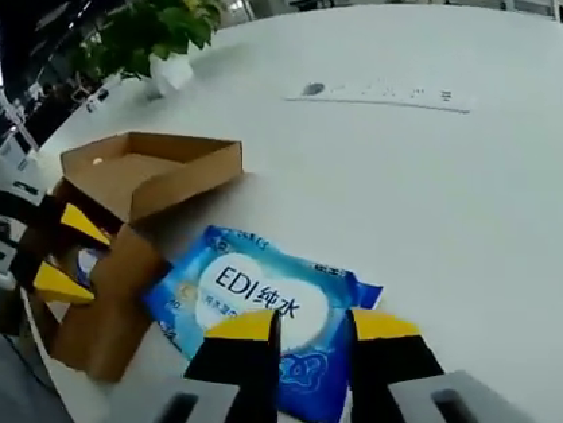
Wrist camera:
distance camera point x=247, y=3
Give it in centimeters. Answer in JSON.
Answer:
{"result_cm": 436.2}
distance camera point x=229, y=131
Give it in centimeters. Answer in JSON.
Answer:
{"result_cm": 43.3}
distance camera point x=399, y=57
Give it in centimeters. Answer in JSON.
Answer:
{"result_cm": 42.2}
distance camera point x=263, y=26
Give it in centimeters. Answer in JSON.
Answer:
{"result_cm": 84.4}
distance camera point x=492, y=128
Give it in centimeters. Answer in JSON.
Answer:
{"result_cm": 25.9}
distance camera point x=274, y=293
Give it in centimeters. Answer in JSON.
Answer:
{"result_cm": 20.2}
